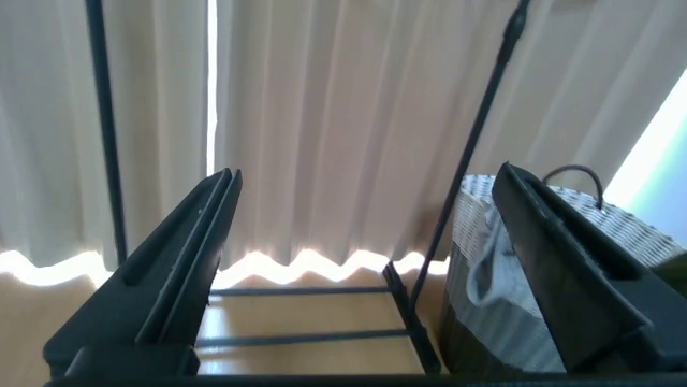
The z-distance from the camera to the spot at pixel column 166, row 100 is 81.1 cm.
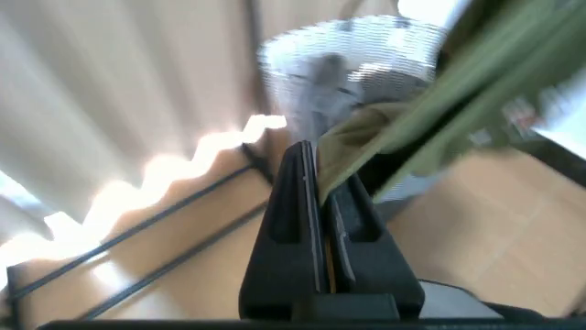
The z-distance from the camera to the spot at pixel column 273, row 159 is 102.2 cm.
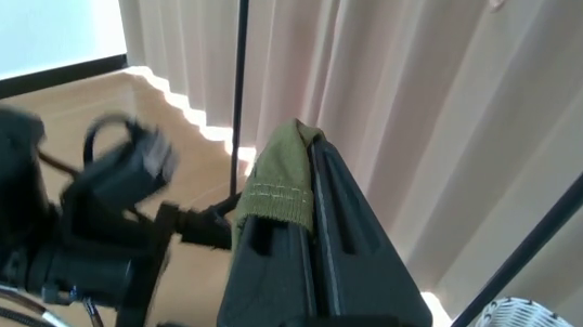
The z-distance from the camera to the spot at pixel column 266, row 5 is 93.0 cm.
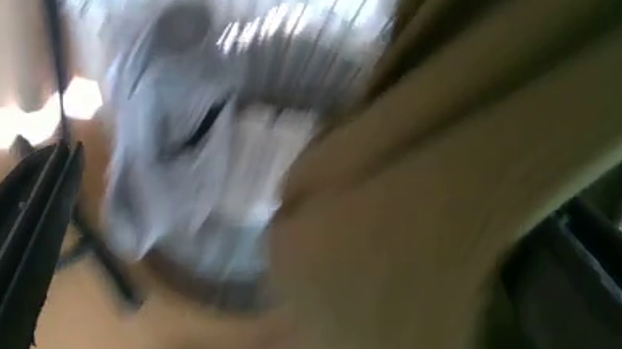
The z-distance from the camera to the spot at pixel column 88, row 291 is 77.8 cm.
